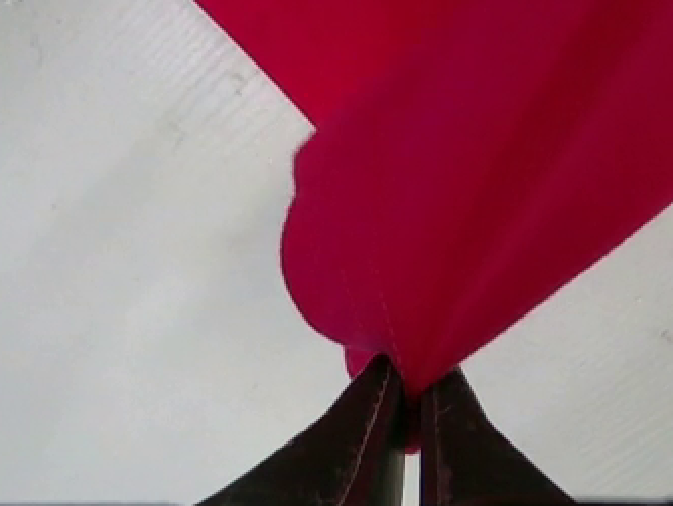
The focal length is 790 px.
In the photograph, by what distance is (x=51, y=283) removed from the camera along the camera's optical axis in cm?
32.5

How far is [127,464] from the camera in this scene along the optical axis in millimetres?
358

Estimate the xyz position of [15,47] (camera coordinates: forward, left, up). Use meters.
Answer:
(0.288, 0.109, 0.070)

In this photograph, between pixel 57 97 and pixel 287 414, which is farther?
pixel 287 414

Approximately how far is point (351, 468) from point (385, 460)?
15mm

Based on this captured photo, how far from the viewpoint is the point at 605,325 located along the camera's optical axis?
0.965ft

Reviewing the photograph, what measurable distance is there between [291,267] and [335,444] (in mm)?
211

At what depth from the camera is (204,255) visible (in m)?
0.309

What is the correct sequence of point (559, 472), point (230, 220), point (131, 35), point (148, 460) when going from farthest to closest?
point (148, 460) > point (559, 472) > point (230, 220) > point (131, 35)

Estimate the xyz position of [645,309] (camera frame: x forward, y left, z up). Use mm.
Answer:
(289, -118, -22)

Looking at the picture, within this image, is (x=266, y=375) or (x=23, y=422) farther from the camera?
(x=23, y=422)

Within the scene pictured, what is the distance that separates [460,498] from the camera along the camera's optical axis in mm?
79

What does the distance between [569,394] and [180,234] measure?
0.541ft

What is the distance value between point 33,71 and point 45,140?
0.024 meters

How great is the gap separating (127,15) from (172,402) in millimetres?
155

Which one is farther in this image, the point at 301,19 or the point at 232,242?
the point at 232,242

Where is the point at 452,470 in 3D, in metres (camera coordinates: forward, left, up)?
(0.088, -0.013, -0.025)

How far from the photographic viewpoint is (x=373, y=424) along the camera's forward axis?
0.110m

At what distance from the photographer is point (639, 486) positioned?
1.057 feet

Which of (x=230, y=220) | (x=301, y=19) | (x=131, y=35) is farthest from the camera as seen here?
(x=230, y=220)

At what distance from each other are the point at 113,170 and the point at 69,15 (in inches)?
2.15

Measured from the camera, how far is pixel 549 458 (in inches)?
12.72

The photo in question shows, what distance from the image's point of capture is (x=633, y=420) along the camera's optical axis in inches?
12.18
